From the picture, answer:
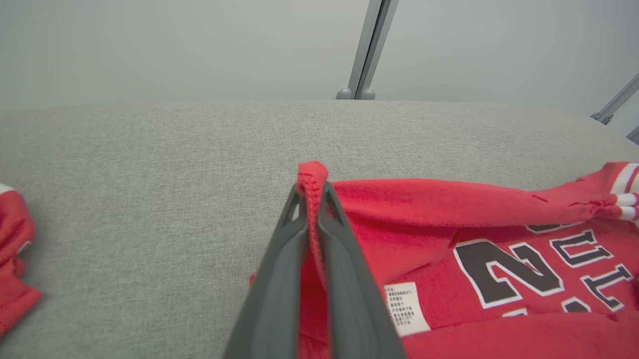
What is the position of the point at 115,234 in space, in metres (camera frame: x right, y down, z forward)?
(-0.137, 0.041, 0.161)

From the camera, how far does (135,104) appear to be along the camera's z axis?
28.9 cm

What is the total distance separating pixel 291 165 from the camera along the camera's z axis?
0.745 ft

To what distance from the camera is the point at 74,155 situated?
20.9 cm

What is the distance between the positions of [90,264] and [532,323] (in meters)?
0.274

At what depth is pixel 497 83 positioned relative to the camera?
0.730 meters

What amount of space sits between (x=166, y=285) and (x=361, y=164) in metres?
0.179

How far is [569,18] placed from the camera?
61.5 centimetres

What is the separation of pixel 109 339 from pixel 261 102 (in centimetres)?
26.7

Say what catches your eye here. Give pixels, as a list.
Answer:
- red hem [313, 172]

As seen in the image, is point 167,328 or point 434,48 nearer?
point 167,328

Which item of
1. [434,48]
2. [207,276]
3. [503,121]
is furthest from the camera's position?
[434,48]

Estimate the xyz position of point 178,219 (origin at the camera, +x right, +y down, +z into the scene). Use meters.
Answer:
(-0.100, 0.033, 0.174)

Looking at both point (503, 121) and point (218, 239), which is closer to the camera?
point (218, 239)

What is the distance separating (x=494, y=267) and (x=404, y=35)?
0.570m

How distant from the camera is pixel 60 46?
0.442 metres

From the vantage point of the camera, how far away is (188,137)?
0.244 metres

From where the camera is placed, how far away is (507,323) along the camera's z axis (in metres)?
0.143
